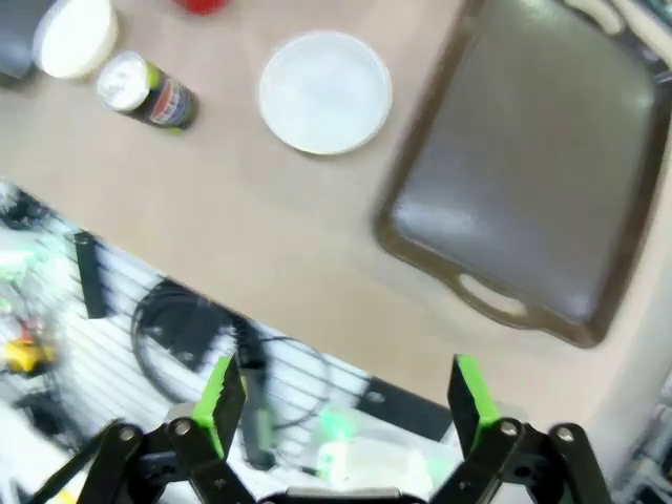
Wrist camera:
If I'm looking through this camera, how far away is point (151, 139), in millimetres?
About 375 mm.
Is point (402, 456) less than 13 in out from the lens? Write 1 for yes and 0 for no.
0
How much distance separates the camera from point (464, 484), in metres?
0.075 m or so.
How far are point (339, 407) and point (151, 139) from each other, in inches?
~17.5 in
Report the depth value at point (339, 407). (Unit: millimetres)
Approximately 539 mm.
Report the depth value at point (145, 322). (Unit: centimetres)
Somewhere near 54.0 cm.
